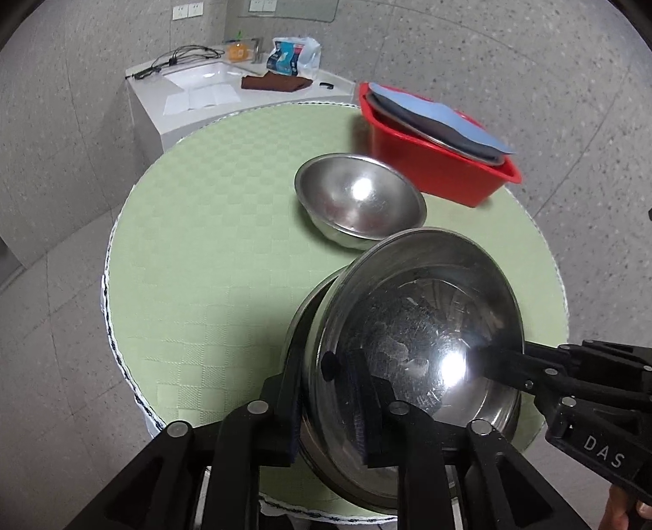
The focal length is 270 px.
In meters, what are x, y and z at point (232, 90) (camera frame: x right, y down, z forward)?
(-0.305, -0.584, 0.715)

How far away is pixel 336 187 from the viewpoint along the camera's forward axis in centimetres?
26.9

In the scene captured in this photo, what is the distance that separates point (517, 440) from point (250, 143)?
18.70 inches

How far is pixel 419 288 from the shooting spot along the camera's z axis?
150 mm

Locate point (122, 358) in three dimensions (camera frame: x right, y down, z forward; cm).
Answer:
(-17.1, 7.4, 16.7)

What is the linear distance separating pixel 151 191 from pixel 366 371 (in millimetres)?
317

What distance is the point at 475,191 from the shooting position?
0.315m

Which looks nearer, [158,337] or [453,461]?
[453,461]

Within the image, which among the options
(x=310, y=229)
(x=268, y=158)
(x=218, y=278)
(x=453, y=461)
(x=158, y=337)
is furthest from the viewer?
(x=268, y=158)

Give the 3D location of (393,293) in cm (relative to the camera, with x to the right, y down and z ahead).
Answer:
(3.8, 1.6, 14.7)

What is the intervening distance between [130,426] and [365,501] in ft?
3.984

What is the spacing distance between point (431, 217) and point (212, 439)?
0.319m

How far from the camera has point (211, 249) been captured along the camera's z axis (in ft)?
0.780

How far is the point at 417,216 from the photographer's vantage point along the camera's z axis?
0.797 feet

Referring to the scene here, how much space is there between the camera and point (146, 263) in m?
0.218

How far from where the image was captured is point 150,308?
195 millimetres

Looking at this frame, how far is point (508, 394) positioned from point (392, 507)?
0.341 ft

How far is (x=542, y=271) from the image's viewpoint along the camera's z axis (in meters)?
0.308

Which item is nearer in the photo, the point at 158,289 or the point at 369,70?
the point at 158,289

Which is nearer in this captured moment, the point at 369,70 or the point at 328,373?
the point at 328,373

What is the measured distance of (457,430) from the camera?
0.205ft

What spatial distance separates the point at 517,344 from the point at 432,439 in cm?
12.3

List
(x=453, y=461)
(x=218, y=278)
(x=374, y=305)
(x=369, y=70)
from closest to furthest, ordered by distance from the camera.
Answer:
(x=453, y=461) < (x=374, y=305) < (x=218, y=278) < (x=369, y=70)
